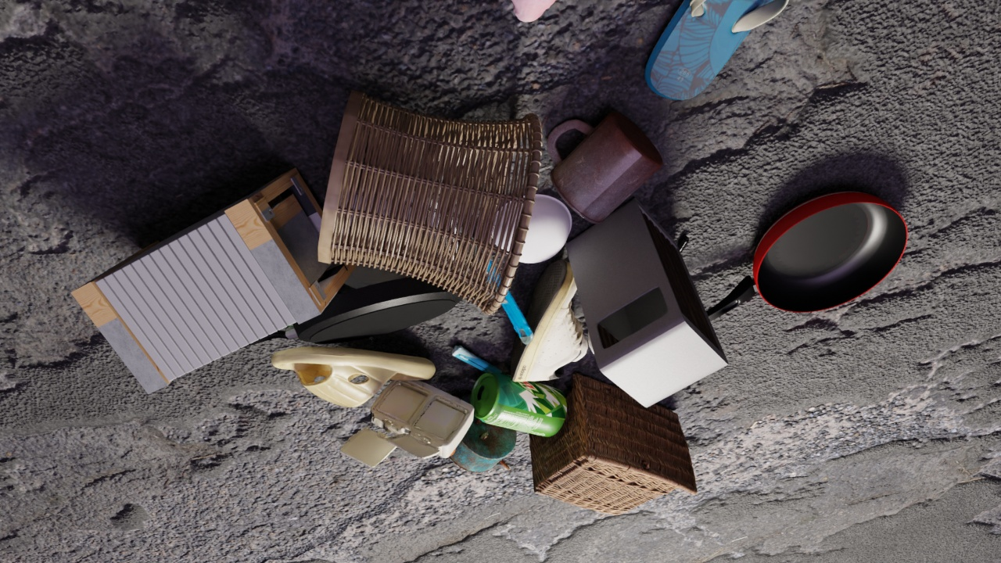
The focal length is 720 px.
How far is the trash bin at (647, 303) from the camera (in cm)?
92.3
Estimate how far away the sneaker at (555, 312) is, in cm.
105.3
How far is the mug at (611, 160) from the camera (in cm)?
85.8
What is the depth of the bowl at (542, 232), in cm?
95.3
